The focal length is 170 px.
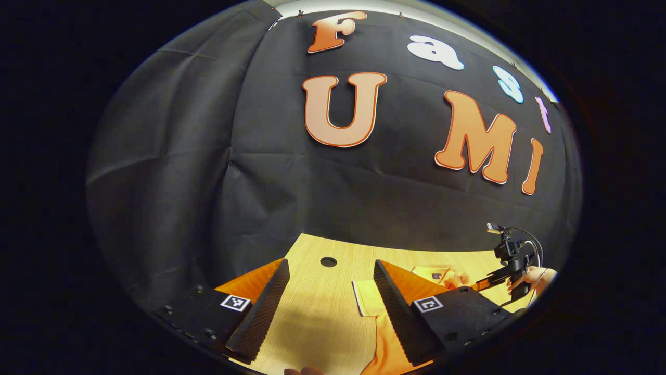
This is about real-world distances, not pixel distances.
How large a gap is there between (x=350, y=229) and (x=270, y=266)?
0.52 meters

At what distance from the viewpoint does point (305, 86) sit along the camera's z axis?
50.2 centimetres

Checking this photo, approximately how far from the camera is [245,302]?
0.06m

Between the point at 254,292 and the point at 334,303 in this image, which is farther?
the point at 334,303

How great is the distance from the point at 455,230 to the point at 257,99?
3.150 feet

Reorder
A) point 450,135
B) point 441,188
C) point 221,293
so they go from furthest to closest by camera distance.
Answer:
point 441,188 > point 450,135 > point 221,293

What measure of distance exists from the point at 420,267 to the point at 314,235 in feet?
1.44

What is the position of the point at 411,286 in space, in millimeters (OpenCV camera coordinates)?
(54, 75, 89)

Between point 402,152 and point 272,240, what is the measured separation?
622 mm

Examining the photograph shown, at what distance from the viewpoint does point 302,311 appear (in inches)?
11.21

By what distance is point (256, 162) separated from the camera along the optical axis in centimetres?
53.9

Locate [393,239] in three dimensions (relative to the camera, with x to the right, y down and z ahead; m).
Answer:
(0.231, 0.213, 0.599)

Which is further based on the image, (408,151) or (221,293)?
(408,151)

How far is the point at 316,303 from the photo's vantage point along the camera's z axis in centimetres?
31.7

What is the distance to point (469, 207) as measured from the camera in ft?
1.64

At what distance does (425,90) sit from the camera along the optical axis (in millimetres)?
393

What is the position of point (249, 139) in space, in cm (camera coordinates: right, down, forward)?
(-29.8, -20.8, 50.7)

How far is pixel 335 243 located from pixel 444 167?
50.8 centimetres

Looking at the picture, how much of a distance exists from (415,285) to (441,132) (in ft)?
1.77

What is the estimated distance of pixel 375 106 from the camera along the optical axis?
1.514ft

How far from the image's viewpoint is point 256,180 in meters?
0.56

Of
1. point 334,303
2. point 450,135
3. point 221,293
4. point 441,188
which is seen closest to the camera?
point 221,293

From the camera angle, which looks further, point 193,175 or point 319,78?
point 319,78
